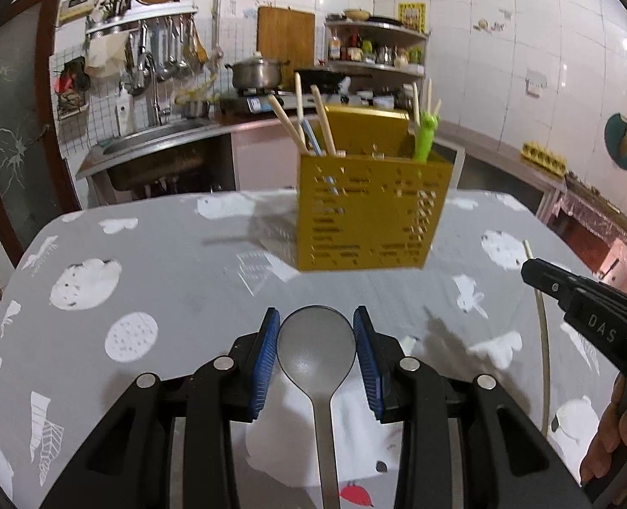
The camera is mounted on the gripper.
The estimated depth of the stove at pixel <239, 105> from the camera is 99.9 centimetres.
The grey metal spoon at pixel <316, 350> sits 10.6 centimetres from the camera.
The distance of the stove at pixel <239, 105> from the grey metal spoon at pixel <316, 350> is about 118.4 centimetres.
